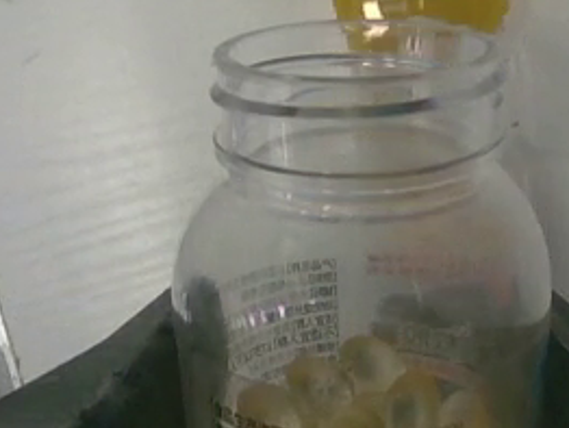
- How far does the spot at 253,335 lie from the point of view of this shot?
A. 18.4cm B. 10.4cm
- B. 10.4cm
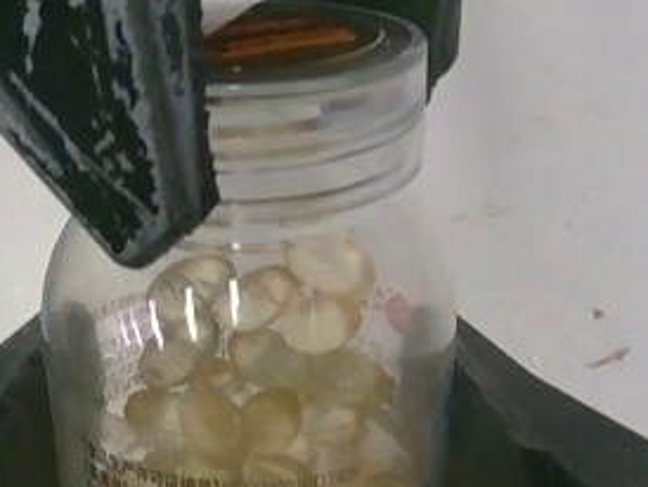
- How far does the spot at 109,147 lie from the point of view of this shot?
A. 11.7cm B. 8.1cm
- B. 8.1cm
